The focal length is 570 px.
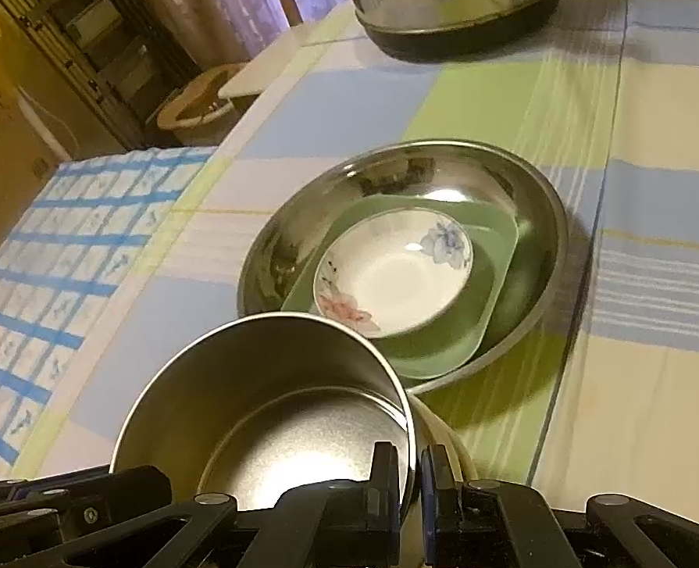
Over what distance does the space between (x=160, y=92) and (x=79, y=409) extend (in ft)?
6.867

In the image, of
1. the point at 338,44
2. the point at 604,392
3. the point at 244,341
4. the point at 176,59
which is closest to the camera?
the point at 244,341

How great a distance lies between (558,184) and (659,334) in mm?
145

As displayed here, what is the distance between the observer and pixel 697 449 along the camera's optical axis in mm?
238

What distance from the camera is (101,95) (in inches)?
78.71

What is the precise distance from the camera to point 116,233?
115.2cm

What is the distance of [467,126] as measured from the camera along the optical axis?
472 mm

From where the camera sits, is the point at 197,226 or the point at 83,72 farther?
the point at 83,72

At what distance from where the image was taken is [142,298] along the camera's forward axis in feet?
1.596

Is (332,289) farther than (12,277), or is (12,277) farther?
(12,277)

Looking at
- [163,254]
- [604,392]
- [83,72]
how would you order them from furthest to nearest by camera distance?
[83,72]
[163,254]
[604,392]

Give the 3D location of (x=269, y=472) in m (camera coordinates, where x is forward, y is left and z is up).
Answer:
(0.201, 0.030, -0.067)

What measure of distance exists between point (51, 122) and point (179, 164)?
97.1 centimetres

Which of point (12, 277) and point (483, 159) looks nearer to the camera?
point (483, 159)

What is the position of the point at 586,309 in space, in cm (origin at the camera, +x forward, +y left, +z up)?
(31.6, -13.5, -1.4)

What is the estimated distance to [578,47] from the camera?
0.498 metres

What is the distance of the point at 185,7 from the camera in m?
2.028

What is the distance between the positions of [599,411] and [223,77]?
2.112 metres

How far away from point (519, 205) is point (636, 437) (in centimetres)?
16.5

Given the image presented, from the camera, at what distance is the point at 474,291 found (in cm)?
34.0

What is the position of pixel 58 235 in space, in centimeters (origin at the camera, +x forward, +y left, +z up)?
(129.0, 70.7, 12.4)

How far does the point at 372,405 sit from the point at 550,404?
13.7 cm

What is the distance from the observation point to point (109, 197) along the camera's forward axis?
4.211ft
